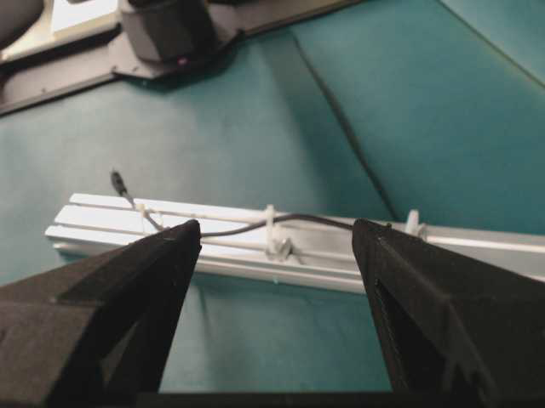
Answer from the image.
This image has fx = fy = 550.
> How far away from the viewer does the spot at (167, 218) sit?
0.549 m
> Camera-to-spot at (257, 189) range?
0.587 m
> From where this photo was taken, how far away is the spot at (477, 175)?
0.533 m
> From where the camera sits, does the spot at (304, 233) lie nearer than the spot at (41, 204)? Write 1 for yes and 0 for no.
1
